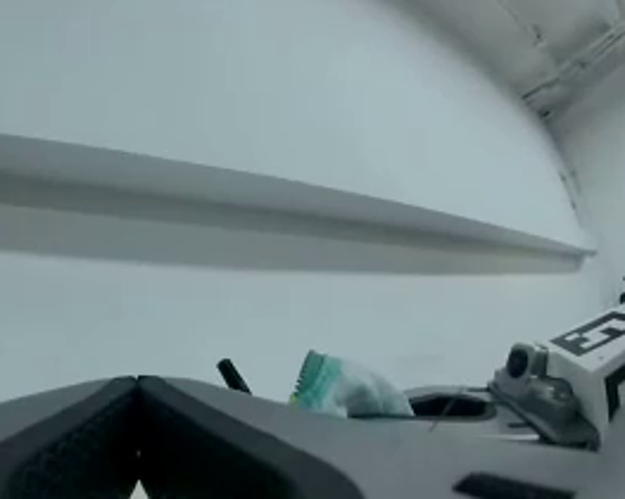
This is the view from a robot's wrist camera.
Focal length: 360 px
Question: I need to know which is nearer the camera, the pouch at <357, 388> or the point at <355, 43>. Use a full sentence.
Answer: Weighing the pouch at <357, 388> against the point at <355, 43> for camera distance, the nearer is the pouch at <357, 388>.

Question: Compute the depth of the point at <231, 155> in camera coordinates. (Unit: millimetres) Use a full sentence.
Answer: Relative to the camera, the point at <231, 155> sits at a depth of 714 mm.

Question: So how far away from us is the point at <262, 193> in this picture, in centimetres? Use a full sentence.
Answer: The depth of the point at <262, 193> is 84.4 cm.

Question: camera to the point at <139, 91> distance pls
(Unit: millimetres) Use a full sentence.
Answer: The point at <139, 91> lies at roughly 603 mm from the camera.

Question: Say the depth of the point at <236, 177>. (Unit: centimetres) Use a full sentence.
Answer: The point at <236, 177> lies at roughly 74.0 cm from the camera.

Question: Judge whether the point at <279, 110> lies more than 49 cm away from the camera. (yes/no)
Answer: yes

